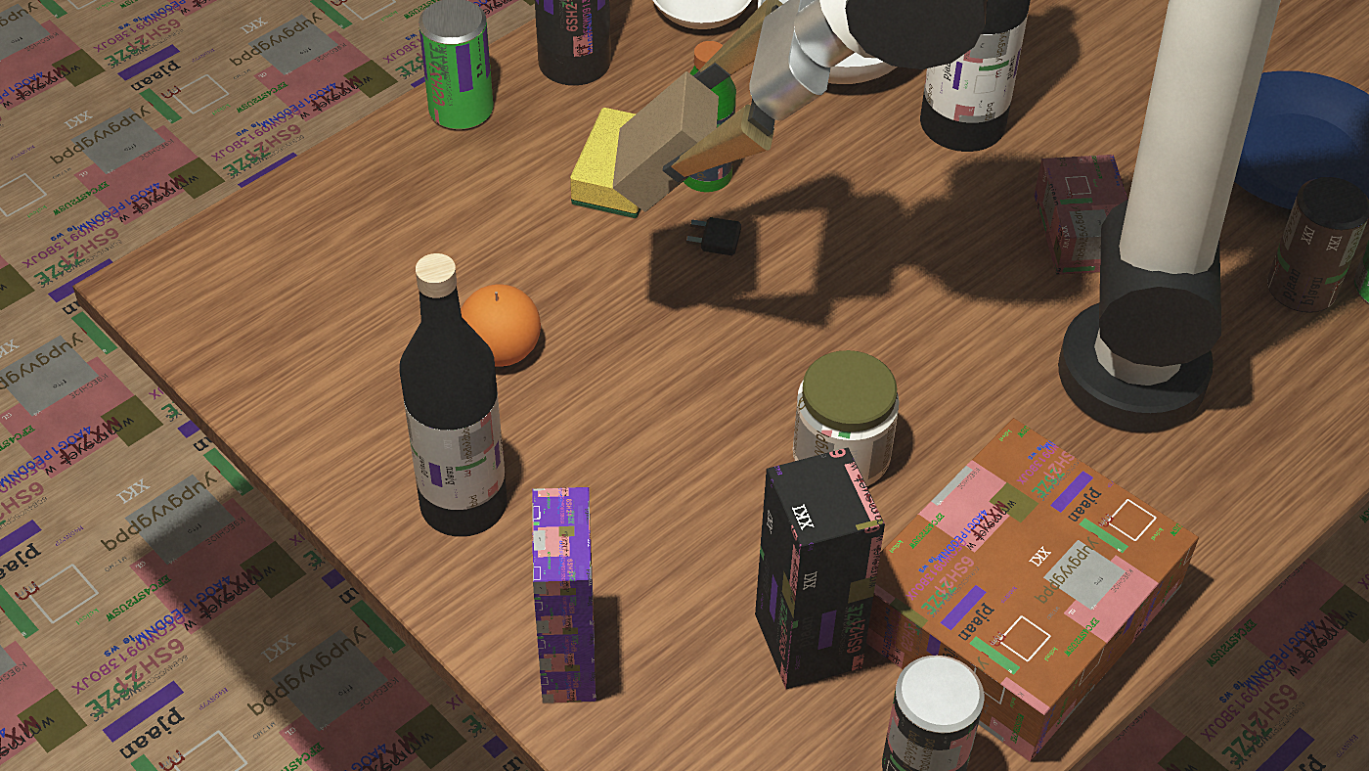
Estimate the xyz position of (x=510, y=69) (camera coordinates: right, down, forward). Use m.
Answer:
(-0.181, -0.328, 2.102)

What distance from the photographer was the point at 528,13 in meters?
3.36

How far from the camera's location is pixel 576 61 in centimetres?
206.3

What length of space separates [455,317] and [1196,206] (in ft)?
1.97

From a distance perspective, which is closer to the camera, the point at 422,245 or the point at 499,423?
the point at 499,423

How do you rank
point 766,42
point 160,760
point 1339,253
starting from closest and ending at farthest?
point 766,42 → point 1339,253 → point 160,760

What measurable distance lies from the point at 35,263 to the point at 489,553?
153.5cm

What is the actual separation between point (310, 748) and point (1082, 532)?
3.940ft

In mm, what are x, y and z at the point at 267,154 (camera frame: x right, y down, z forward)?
(-650, -360, 3145)

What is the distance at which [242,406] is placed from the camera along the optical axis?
71.60 inches

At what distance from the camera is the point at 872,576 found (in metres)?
1.55

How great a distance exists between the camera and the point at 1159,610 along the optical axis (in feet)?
5.55

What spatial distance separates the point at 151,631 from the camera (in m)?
2.60

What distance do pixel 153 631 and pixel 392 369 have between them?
921 millimetres

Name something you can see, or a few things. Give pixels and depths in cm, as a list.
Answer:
- bottle [452,410]: 159.7 cm

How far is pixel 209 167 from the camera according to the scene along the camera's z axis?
312.5cm

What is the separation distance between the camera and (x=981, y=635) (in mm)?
1590

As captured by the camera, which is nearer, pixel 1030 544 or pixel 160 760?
pixel 1030 544
